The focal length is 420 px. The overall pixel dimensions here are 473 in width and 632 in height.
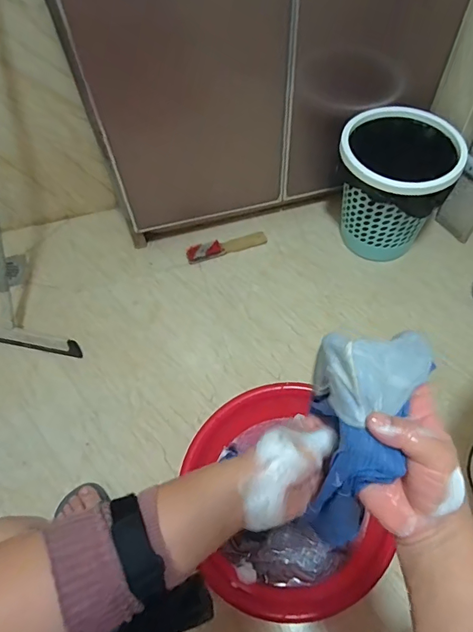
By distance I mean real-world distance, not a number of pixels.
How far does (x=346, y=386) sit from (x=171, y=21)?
84.7 centimetres

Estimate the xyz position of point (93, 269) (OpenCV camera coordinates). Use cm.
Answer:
(-35.2, -11.3, 112.1)

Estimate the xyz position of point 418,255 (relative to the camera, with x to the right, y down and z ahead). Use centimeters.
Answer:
(46.3, -15.1, 103.7)

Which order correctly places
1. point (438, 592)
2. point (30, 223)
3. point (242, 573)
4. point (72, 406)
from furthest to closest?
point (30, 223) > point (72, 406) > point (242, 573) > point (438, 592)

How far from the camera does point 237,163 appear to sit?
3.658ft

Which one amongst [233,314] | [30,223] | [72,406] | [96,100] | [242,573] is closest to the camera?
[242,573]

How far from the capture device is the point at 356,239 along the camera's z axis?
104.1 centimetres

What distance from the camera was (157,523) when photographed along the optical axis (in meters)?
0.318

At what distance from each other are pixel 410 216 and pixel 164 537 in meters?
0.834

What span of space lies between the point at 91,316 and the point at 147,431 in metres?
0.326

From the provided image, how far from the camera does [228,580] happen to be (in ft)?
2.066

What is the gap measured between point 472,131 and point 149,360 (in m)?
0.895

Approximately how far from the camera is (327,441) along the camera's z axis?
363mm

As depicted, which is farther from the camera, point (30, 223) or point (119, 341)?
point (30, 223)

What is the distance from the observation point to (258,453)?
0.352 meters

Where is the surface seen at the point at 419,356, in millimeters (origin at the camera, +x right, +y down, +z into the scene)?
(152, 34, 333)

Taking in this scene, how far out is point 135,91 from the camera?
879 mm

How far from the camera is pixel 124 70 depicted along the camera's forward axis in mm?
841

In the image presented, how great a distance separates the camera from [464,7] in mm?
854

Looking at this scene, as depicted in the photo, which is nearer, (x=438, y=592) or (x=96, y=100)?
(x=438, y=592)

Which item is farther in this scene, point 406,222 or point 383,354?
point 406,222

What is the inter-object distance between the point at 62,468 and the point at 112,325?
0.330m

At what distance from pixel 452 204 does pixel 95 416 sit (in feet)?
3.201
